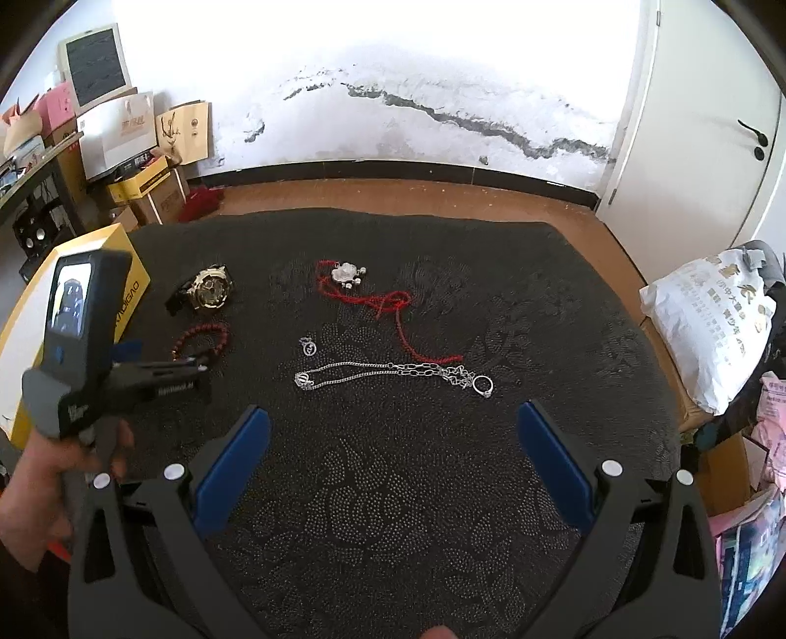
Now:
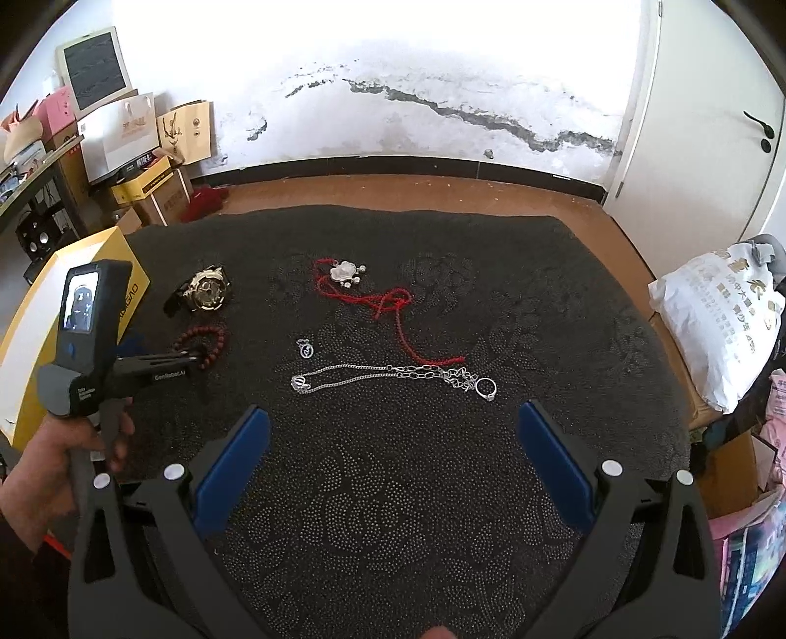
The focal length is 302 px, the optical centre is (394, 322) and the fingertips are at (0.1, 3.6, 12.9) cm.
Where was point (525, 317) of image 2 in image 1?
[521, 319]
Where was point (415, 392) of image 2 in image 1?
[416, 389]
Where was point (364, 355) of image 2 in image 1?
[365, 353]
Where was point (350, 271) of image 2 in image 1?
[351, 272]
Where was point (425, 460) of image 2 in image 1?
[425, 455]
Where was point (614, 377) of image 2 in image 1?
[606, 377]
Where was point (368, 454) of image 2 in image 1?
[371, 448]
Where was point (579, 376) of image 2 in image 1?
[574, 376]
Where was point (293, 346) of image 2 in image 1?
[296, 344]
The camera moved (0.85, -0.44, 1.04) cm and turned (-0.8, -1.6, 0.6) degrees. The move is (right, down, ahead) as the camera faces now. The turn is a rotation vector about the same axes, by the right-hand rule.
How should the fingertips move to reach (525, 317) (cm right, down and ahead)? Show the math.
Same point in image 1: (521, 319)
Lens distortion: small
With the camera's turn undone = (521, 319) rotated by (0.8, 1.6, -0.6) degrees = (531, 313)
Shift in x = 531 - 525 = 6 px, too small to triangulate
Depth ≈ 30.0 cm
Right of the camera ≈ 13.9 cm
Down from the camera ≈ -0.5 cm
From the fingertips = (right, down, depth) - fingertips = (13.9, -0.5, 30.0) - (0.1, 3.6, 12.9) = (13.8, -4.1, 17.1) cm
Is that point where the fingertips would close? no
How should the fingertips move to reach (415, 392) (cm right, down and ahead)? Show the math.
Same point in image 1: (416, 389)
Lens distortion: too large to triangulate
Depth ≈ 24.9 cm
Right of the camera = (x - centre x) × depth / focal length = (415 - 394) × 24.9 / 302 = 1.7 cm
Down from the camera = (y - centre y) × depth / focal length = (392 - 322) × 24.9 / 302 = 5.8 cm
From the fingertips = (right, down, depth) - fingertips = (1.7, 5.8, 24.9) - (0.1, 3.6, 12.9) = (1.6, 2.2, 12.0) cm
Is that point where the fingertips would close? no
